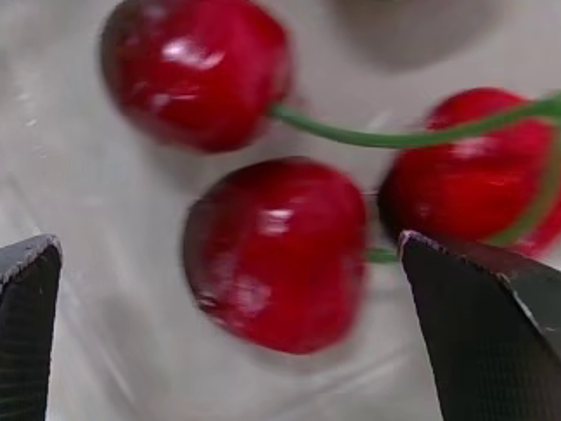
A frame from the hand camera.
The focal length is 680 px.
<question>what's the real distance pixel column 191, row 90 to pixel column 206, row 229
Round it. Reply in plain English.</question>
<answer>They're about 2 cm apart.</answer>
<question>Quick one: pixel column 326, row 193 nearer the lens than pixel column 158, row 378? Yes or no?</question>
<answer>yes</answer>
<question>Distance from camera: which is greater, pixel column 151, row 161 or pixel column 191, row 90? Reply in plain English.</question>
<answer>Pixel column 151, row 161 is further.</answer>
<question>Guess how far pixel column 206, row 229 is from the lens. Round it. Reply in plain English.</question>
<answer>Maybe 11 cm.</answer>
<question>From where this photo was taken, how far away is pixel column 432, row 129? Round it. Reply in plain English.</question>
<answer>About 12 cm from the camera.</answer>
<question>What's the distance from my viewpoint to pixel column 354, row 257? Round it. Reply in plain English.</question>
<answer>It's about 11 cm away.</answer>
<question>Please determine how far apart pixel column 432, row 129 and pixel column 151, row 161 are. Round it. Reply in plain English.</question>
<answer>Approximately 5 cm.</answer>
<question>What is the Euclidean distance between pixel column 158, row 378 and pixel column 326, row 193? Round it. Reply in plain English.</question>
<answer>Close to 5 cm.</answer>
